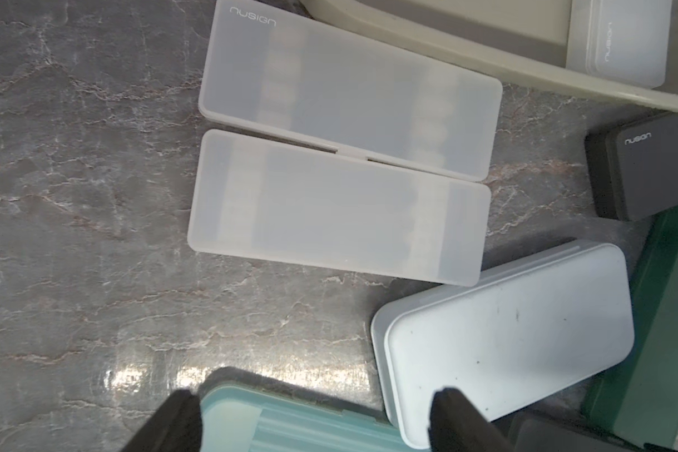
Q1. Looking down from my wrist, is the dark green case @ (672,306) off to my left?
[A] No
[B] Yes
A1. [A] No

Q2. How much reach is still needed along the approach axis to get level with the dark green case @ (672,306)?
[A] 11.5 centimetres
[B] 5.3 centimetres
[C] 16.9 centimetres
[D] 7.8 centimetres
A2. [C] 16.9 centimetres

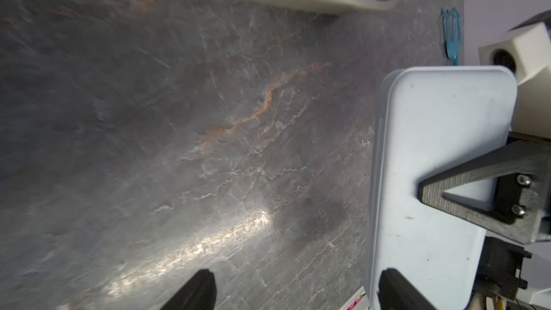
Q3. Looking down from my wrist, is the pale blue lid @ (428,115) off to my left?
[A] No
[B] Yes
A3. [A] No

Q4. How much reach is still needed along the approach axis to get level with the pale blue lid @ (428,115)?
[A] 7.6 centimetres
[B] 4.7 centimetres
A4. [A] 7.6 centimetres

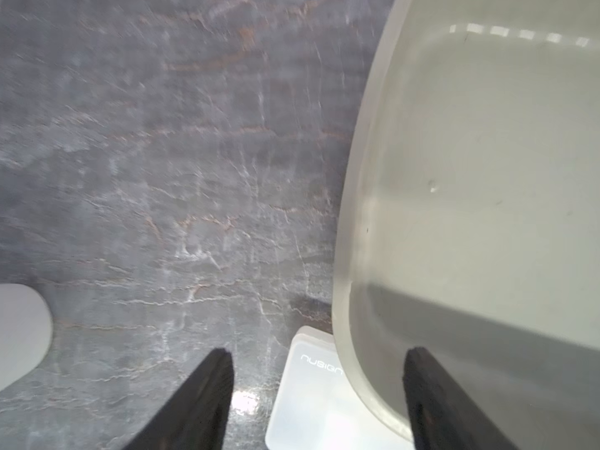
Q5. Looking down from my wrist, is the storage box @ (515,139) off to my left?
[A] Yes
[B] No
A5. [B] No

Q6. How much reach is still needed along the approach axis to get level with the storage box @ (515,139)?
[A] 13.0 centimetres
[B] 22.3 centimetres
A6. [A] 13.0 centimetres

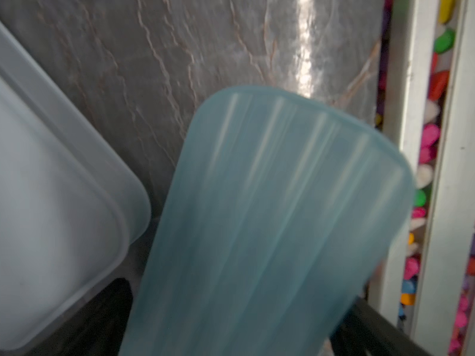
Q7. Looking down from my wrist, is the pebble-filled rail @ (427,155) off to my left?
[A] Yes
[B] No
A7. [B] No

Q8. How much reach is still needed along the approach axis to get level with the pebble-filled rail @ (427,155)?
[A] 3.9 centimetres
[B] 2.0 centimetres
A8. [B] 2.0 centimetres

